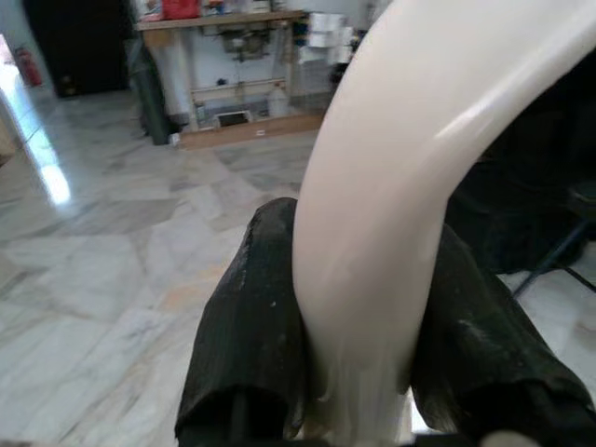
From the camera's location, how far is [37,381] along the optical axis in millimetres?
939

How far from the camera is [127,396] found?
89.2 cm

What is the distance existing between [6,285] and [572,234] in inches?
67.80

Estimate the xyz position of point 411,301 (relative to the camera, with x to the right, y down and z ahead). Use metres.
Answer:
(0.017, 0.013, 0.056)

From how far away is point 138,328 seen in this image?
1065 mm

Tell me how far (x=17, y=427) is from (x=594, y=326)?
141.6cm

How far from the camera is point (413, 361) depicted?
0.210 ft

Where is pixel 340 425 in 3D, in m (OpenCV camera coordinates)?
(0.008, 0.038, 0.067)

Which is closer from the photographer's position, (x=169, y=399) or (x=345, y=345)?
(x=345, y=345)

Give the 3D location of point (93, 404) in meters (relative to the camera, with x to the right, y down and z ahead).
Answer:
(-0.481, 0.445, 0.879)

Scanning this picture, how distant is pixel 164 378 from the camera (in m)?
0.925

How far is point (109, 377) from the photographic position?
934 millimetres

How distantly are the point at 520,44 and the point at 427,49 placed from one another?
0.040ft

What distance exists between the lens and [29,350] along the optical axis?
1.023m

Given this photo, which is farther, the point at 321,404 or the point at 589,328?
the point at 589,328

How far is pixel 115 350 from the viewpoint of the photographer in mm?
1004

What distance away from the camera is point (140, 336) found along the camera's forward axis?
103.8 cm

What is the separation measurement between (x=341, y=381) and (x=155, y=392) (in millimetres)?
986

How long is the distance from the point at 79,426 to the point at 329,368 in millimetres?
1024

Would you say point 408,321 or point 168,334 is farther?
point 168,334

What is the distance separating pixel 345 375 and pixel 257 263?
23 mm
